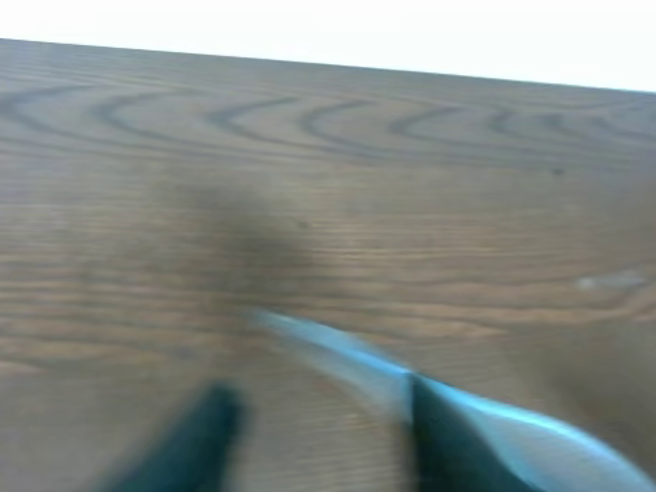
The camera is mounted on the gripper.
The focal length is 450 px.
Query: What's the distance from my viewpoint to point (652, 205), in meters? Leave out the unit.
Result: 0.538
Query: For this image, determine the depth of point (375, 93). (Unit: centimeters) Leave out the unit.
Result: 52.7
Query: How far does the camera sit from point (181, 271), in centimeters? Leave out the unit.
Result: 35.9
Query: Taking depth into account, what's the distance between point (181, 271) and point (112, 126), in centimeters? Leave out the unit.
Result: 17.1
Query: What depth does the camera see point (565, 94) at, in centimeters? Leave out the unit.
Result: 62.1
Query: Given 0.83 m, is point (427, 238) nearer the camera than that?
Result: Yes
